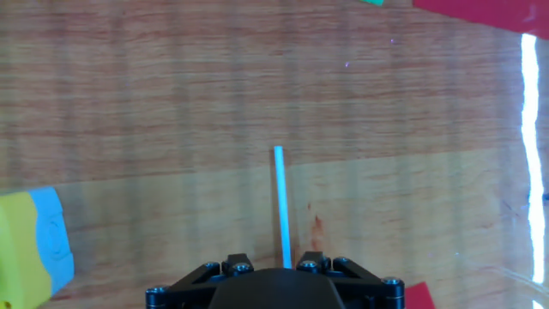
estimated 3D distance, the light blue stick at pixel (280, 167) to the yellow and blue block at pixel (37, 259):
16 cm.
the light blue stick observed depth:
29 cm.
